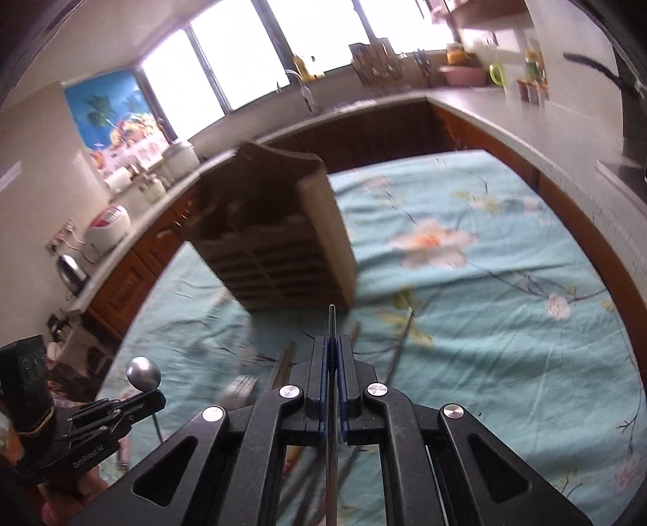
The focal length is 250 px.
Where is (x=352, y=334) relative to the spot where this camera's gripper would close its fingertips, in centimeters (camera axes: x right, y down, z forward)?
(2.0, 1.5, 9.3)

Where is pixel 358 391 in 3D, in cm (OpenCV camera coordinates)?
(1.0, 3.9, 7.9)

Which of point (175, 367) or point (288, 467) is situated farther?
point (175, 367)

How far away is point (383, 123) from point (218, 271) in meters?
1.083

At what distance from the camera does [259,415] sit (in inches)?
2.58

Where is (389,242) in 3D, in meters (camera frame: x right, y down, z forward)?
(0.073, -0.041, 0.291)

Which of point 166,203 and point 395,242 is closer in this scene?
point 395,242

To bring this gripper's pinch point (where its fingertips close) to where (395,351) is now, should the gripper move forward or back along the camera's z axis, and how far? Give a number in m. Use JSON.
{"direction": "forward", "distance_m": 0.065}

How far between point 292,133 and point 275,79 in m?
0.788

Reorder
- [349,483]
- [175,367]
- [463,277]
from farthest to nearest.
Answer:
[175,367]
[463,277]
[349,483]

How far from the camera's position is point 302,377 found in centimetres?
9.0

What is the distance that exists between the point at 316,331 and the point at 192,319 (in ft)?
0.665

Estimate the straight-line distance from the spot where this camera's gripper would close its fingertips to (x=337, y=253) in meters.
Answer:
0.109

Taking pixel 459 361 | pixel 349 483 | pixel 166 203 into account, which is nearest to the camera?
pixel 349 483

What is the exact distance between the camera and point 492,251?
0.224m

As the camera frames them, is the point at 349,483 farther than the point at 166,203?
No

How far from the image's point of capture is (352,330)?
22.5cm

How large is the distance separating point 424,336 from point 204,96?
226.6 centimetres

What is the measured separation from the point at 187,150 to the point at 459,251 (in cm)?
194.9

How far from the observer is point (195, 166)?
1565 millimetres

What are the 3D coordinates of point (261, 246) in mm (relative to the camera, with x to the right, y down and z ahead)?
(-57, -26, 205)

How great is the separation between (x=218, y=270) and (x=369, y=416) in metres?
0.220

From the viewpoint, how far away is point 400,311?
220 millimetres

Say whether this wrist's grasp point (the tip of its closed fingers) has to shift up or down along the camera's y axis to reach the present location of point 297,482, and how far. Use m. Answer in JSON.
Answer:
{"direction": "down", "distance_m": 0.117}

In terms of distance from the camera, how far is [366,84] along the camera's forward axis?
1103 mm

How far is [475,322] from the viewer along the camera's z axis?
18.2cm

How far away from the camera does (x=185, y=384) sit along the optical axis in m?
0.241
